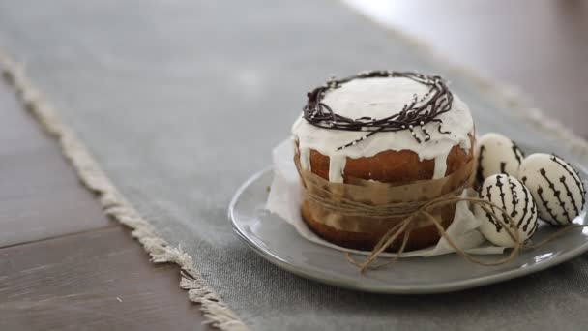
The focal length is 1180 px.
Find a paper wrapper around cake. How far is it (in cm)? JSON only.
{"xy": [377, 196], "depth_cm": 86.5}
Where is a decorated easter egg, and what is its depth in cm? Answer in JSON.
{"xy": [507, 204], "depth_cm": 85.8}
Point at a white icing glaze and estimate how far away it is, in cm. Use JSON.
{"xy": [385, 106], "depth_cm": 87.9}
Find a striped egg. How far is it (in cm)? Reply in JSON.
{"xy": [553, 188], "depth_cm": 87.8}
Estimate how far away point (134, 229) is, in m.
1.00
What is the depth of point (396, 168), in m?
0.85
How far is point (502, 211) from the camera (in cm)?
85.4
